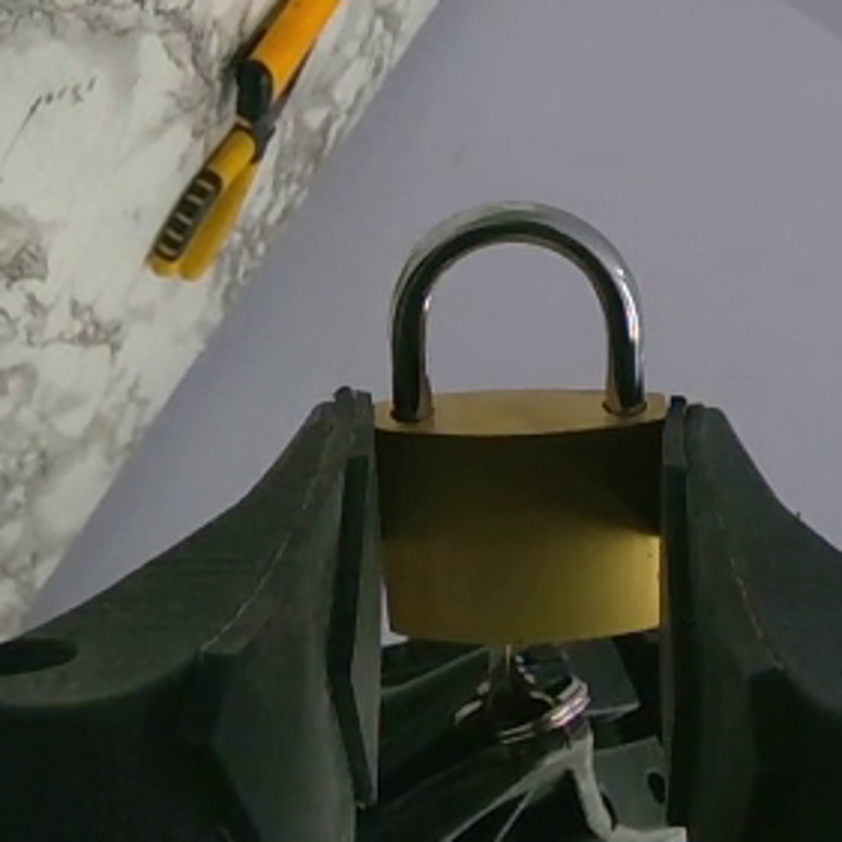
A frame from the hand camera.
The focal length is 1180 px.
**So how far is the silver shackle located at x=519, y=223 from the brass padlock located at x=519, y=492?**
3.1 cm

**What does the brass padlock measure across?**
3.4 cm

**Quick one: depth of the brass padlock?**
13.6 cm

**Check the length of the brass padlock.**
5.2 cm

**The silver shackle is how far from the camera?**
13.8 cm

